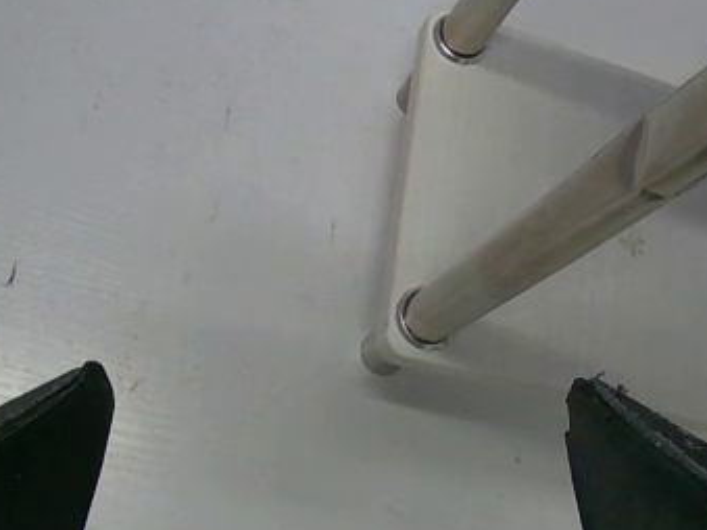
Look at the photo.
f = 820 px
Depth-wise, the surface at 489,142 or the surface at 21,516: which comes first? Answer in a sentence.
Comparing the surface at 489,142 with the surface at 21,516, the nearer to the camera is the surface at 21,516.
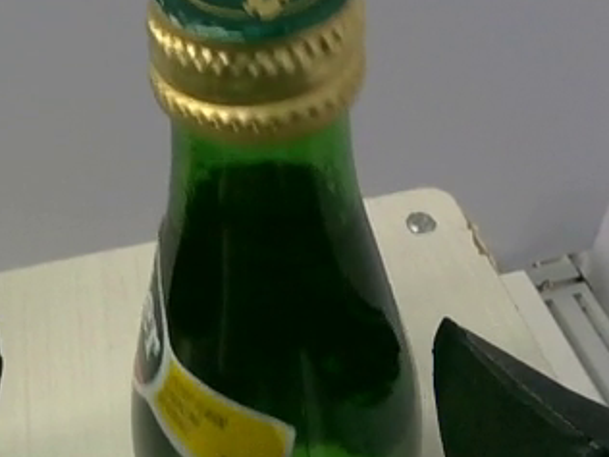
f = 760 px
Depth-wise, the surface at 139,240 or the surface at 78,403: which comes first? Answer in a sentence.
Comparing the surface at 139,240 with the surface at 78,403, the nearer to the camera is the surface at 78,403.
